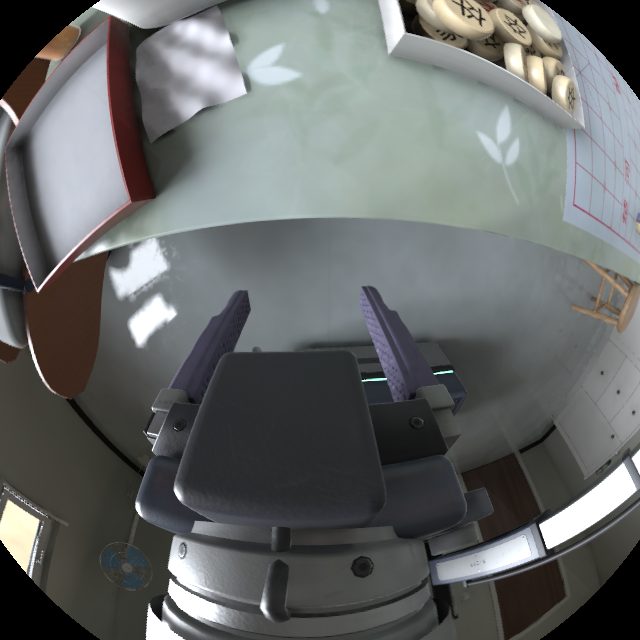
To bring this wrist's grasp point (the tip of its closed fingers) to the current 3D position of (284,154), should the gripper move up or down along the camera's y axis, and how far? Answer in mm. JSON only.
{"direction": "up", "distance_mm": 85}

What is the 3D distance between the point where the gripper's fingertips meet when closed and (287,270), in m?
0.453

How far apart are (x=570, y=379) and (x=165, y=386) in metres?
2.713

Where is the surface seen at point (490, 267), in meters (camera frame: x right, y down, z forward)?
(0.550, -0.169, 0.603)

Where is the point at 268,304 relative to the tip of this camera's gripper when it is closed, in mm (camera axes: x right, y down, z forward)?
(-134, -28, 482)

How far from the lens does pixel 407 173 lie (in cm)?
12.4

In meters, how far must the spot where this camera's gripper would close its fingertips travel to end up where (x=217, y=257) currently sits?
0.503

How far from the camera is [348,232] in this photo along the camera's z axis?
553 mm

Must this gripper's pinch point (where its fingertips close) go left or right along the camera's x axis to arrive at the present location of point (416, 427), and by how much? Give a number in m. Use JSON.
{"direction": "right", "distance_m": 0.037}

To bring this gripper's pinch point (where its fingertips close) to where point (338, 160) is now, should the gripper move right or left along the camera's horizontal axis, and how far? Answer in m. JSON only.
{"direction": "right", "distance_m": 0.023}

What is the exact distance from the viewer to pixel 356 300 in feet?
2.143

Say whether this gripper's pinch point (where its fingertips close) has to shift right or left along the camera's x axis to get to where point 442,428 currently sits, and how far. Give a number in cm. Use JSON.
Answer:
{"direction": "right", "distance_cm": 5.2}

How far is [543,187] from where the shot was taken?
0.116 meters

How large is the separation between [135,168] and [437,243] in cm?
65.9

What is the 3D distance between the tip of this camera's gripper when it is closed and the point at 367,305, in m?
0.048

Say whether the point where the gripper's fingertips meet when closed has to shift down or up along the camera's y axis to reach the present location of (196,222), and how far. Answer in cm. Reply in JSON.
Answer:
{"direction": "up", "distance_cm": 5.1}

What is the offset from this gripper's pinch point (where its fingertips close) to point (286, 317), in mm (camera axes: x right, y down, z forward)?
(-86, 9, 506)

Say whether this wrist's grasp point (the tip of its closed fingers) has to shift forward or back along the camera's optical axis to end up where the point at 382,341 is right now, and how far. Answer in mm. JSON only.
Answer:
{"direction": "back", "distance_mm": 52}

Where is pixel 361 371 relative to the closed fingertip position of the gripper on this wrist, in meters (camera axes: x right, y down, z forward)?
(0.121, 0.152, 0.434)

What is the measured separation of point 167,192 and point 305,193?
0.098m
